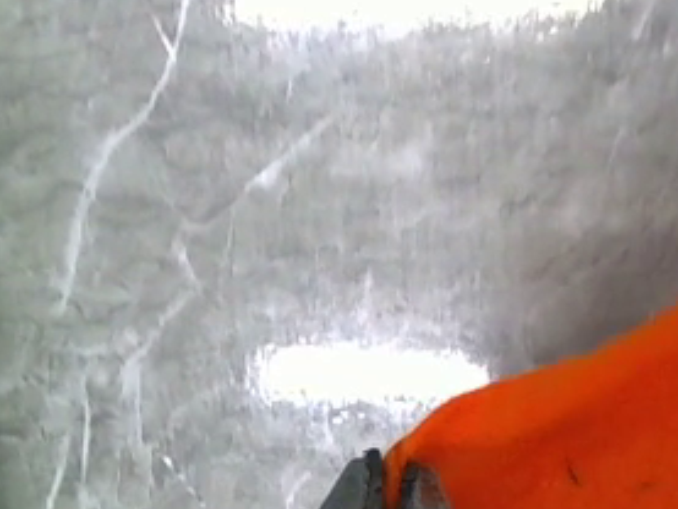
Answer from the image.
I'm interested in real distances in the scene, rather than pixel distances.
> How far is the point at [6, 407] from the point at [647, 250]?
About 6.3 inches.
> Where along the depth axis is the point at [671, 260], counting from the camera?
It's about 7.6 inches away.
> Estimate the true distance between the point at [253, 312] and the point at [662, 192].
I get 3.7 inches.
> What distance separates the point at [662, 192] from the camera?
Its depth is about 7.5 inches.
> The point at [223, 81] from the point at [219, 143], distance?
That's roughly 0.5 inches.
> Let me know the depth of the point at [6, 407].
That's 9.7 inches.
